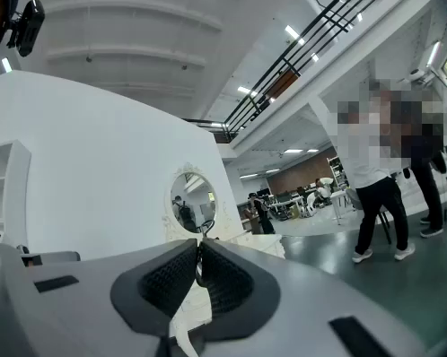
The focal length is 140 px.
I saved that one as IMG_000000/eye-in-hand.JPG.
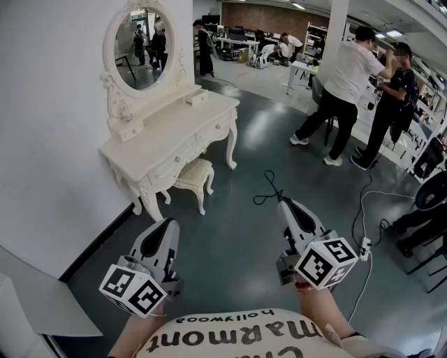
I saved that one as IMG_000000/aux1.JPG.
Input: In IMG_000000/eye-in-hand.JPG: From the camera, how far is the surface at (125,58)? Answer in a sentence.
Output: It's roughly 2.39 m from the lens.
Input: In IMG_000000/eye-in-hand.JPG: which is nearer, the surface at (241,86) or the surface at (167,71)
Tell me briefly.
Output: Should be the surface at (167,71).
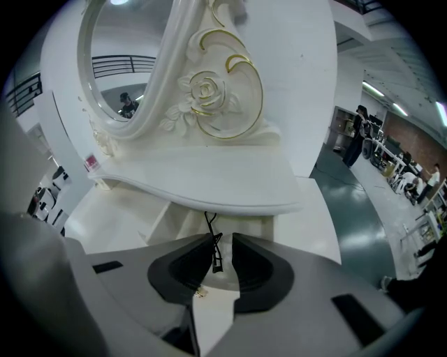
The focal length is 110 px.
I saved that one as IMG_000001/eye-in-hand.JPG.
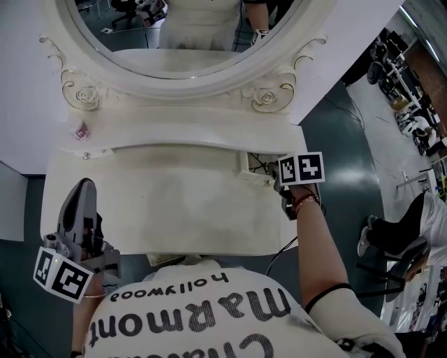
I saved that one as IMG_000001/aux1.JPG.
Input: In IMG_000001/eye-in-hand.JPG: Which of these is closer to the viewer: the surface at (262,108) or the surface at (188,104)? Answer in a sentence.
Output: The surface at (262,108) is the nearer one.
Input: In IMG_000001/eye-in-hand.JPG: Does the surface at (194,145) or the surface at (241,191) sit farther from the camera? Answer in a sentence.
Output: The surface at (194,145) is deeper.
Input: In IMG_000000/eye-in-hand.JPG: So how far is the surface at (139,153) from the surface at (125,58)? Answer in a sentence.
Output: They're about 4.03 m apart.
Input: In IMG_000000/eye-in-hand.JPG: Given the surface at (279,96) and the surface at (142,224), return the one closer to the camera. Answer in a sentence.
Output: The surface at (142,224) is closest.
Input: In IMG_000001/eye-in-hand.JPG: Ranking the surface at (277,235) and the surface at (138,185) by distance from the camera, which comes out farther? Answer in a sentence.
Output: My answer is the surface at (138,185).
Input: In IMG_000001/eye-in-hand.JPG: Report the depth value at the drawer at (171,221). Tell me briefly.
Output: Around 0.14 m.
